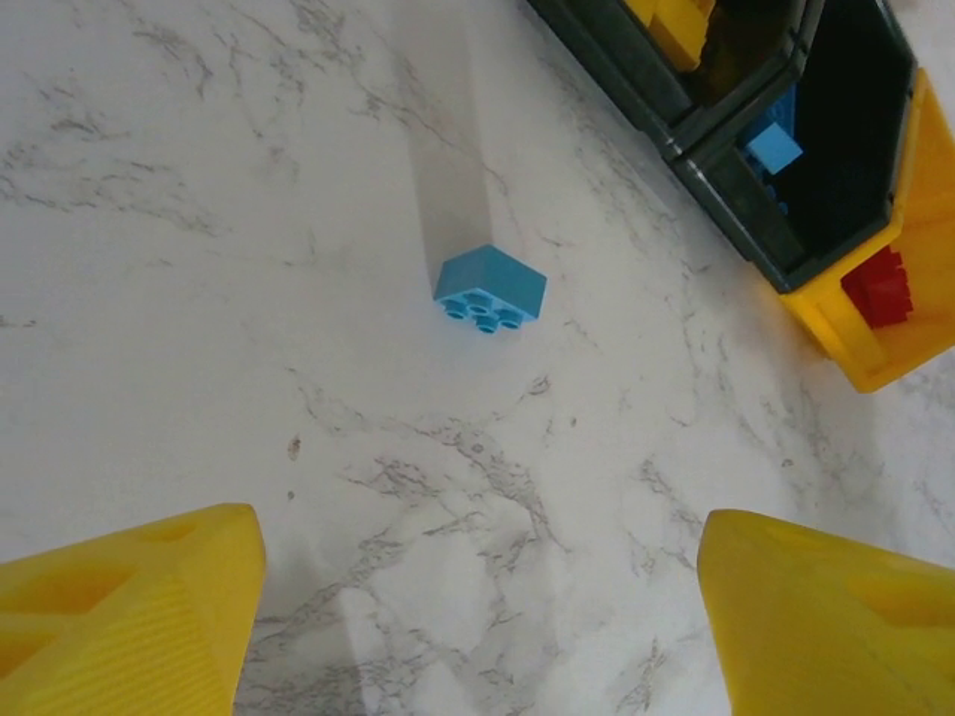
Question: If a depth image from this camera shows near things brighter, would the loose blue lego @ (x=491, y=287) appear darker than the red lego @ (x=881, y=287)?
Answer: No.

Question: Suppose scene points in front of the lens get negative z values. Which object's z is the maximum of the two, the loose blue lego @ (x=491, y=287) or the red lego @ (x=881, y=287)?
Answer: The loose blue lego.

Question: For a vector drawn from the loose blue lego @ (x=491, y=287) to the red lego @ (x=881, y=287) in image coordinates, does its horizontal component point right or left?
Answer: Right.

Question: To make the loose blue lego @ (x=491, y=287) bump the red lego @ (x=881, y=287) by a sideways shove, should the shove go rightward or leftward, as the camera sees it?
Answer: Rightward.

